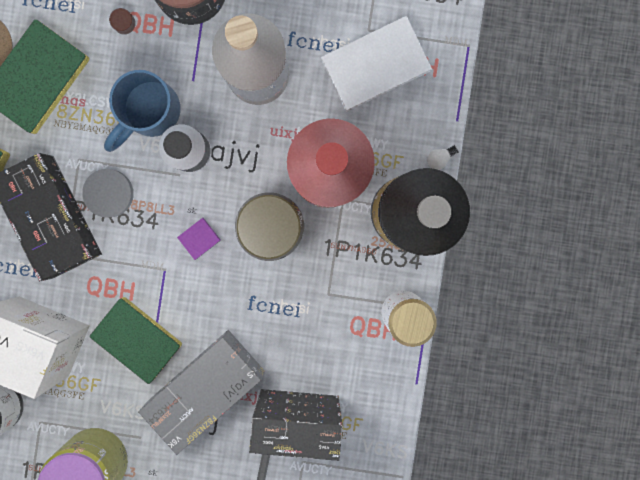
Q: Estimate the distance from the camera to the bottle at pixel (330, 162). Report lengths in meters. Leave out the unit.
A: 1.00
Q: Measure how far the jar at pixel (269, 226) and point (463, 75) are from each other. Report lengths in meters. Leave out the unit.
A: 0.31
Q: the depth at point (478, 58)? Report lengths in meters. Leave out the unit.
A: 2.12
